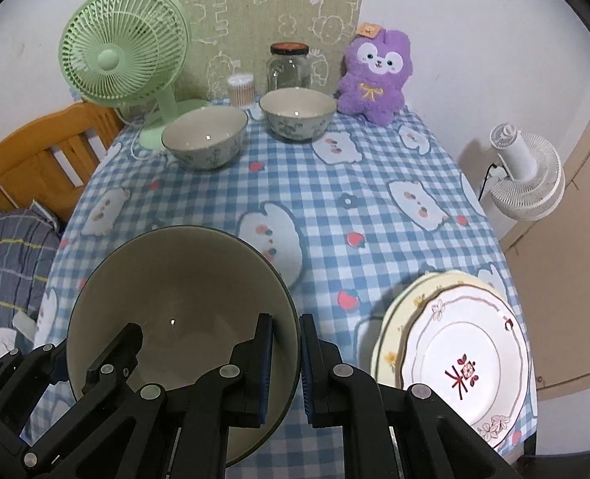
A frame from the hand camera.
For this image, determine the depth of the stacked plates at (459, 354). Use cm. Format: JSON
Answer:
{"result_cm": 19.9}
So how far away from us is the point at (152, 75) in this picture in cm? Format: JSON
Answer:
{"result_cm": 25.9}
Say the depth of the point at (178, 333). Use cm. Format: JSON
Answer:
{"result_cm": 14.3}
